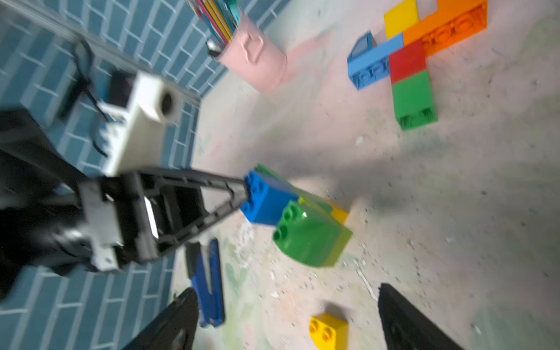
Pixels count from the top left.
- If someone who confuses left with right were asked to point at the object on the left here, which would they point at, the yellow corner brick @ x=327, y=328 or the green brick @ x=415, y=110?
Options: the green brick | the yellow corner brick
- the green brick
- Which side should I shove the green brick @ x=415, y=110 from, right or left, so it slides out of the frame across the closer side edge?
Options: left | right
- left
